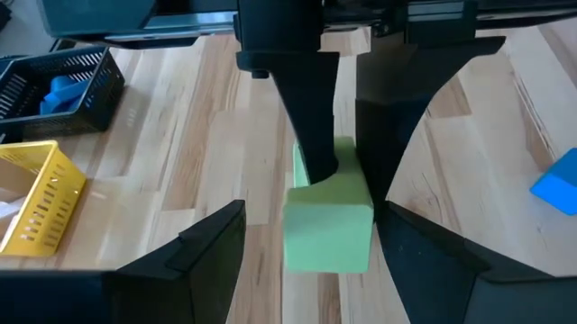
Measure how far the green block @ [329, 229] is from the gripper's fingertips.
1.0 centimetres.
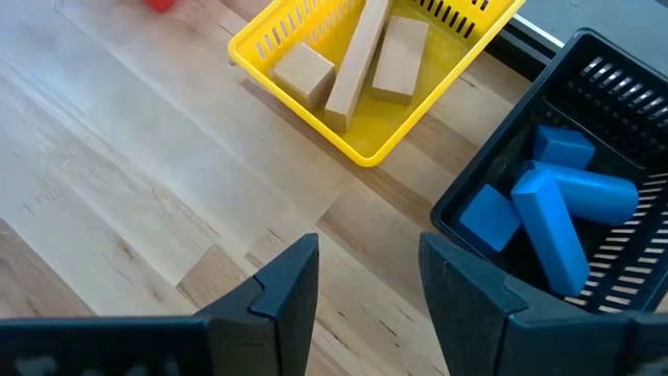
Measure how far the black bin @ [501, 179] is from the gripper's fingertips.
16.4 centimetres.
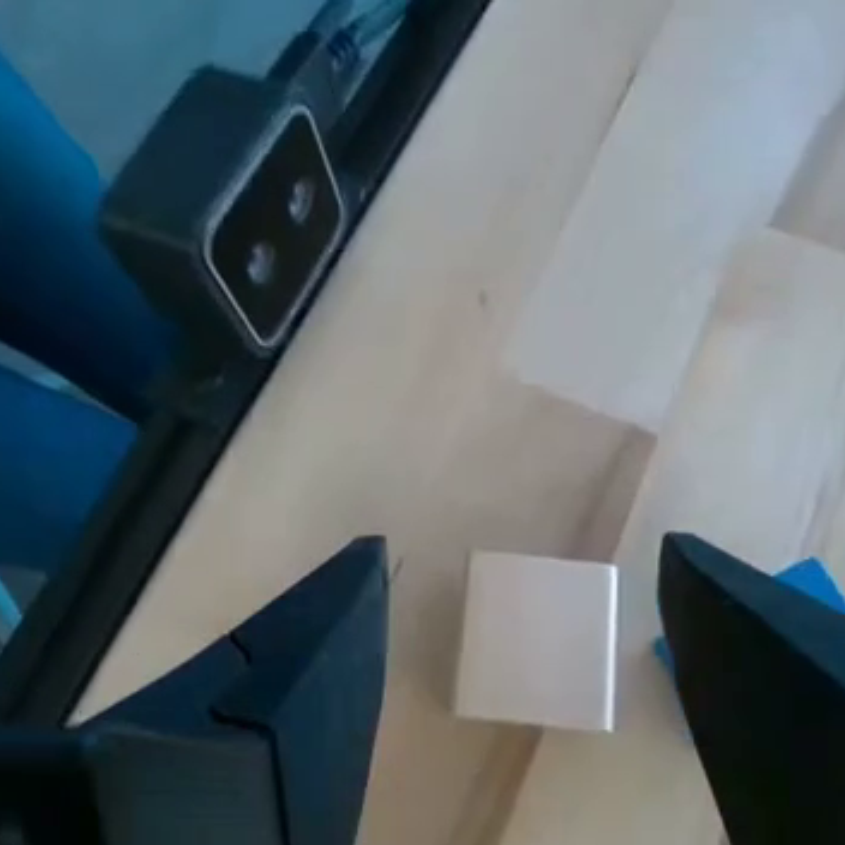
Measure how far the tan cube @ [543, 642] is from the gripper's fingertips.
4.1 centimetres.
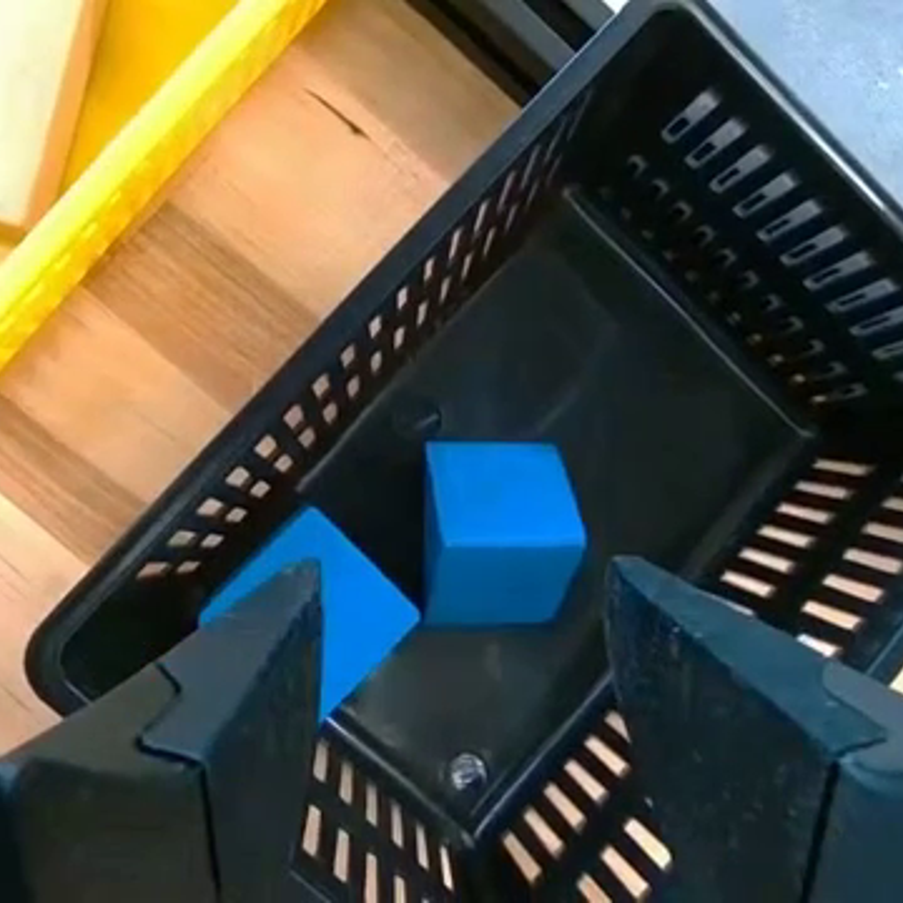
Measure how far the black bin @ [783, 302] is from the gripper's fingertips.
10.8 centimetres.
